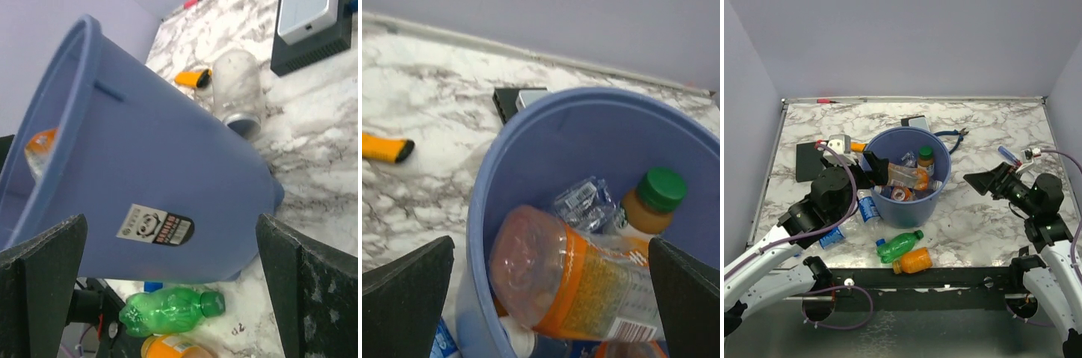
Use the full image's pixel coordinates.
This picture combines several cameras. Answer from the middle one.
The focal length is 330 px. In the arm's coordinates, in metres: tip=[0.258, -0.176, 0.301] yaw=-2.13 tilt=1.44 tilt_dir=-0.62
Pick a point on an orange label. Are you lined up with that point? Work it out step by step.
Orange label: at (572, 283)
Going straight down, the gripper lands at: (503, 293)
Error right in the picture ≈ 0.029 m
Error up in the picture ≈ -0.002 m
Picture right, in the arm's axes = (cos(yaw), sin(yaw)) = (cos(-2.13), sin(-2.13)) = (-0.531, -0.848)
Picture up, in the arm's axes = (-sin(yaw), cos(yaw)) = (0.848, -0.531)
Move = error right · picture right + error up · picture up = 0.029 · (-0.531, -0.848) + (-0.002) · (0.848, -0.531) = (-0.017, -0.024) m
New position = tip + move = (0.258, -0.176) + (-0.017, -0.024) = (0.241, -0.200) m
Length of the move = √((-0.017)² + (-0.024)²) = 0.029 m
Lined up (within 0.02 m)? 0.029 ≥ 0.02, so no
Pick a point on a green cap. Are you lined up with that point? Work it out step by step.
Green cap: at (650, 204)
Going straight down, the gripper lands at: (503, 293)
Error right in the picture ≈ 0.117 m
Error up in the picture ≈ 0.088 m
Picture right, in the arm's axes = (cos(yaw), sin(yaw)) = (cos(-2.13), sin(-2.13)) = (-0.531, -0.848)
Picture up, in the arm's axes = (-sin(yaw), cos(yaw)) = (0.848, -0.531)
Move = error right · picture right + error up · picture up = 0.117 · (-0.531, -0.848) + 0.088 · (0.848, -0.531) = (0.012, -0.146) m
New position = tip + move = (0.258, -0.176) + (0.012, -0.146) = (0.270, -0.322) m
Length of the move = √(0.012² + (-0.146)²) = 0.146 m
Lined up (within 0.02 m)? 0.146 ≥ 0.02, so no
